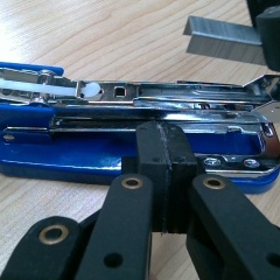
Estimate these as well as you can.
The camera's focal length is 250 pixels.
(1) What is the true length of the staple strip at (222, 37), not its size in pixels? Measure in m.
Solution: Maybe 0.027 m.
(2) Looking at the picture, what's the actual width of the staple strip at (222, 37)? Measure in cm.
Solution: It's about 1.3 cm across.
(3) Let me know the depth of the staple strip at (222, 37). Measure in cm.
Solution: Estimated at 8.6 cm.
